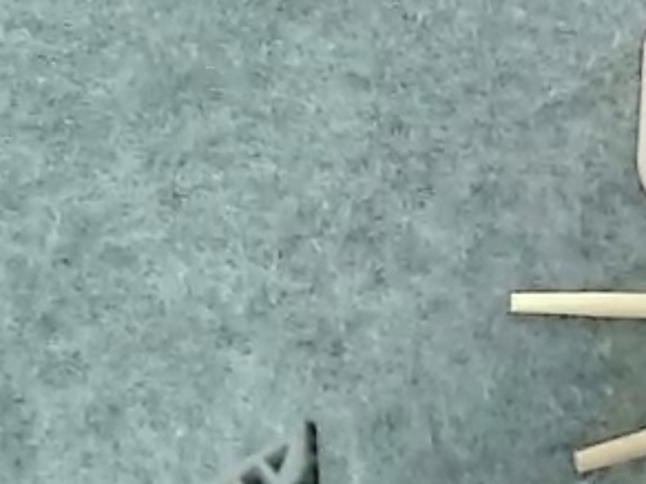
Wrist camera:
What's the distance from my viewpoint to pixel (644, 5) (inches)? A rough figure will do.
approx. 9 inches
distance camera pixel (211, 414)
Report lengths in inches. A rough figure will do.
approx. 8 inches
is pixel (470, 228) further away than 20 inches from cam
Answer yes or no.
no
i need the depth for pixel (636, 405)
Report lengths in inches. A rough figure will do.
approx. 8 inches
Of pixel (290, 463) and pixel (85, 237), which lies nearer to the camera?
pixel (290, 463)
